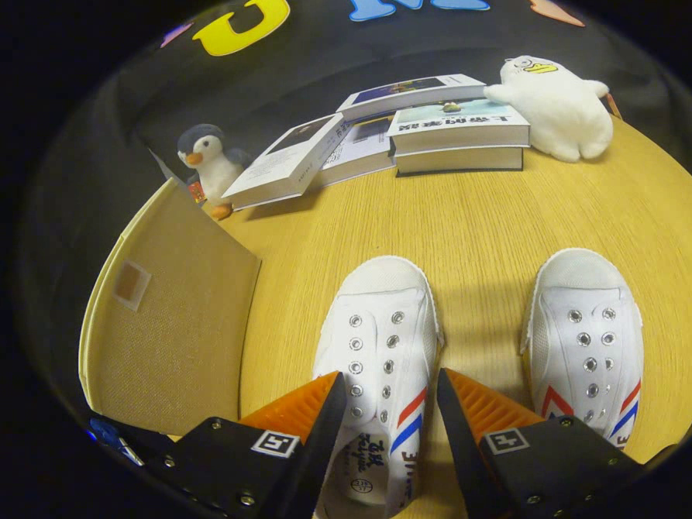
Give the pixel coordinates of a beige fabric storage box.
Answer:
(175, 329)

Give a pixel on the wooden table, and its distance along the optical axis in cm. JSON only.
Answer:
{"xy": [477, 221], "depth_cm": 22.7}

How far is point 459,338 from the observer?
17.4 centimetres

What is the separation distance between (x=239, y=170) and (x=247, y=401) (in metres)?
0.47

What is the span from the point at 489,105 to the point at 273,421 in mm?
421

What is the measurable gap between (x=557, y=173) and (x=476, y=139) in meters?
0.11

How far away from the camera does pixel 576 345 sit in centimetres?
8.5

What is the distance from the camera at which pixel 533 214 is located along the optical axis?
0.20 meters

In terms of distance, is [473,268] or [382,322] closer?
[382,322]

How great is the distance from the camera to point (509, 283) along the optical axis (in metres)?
0.18

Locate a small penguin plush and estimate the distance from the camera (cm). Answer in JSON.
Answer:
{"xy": [211, 166], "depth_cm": 42.8}

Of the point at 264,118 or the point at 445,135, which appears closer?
the point at 445,135

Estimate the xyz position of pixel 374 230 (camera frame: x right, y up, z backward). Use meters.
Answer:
(0.031, 0.037, -0.282)

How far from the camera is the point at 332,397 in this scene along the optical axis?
0.11 metres

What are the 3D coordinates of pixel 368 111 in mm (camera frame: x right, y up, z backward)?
(23, 269, -339)

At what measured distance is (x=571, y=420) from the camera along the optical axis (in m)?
0.04

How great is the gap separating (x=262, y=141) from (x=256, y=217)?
0.49 meters

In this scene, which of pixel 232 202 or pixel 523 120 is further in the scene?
pixel 232 202

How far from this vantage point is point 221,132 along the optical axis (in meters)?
0.41

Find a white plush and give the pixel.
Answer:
(559, 107)

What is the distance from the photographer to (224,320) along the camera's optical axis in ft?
0.83
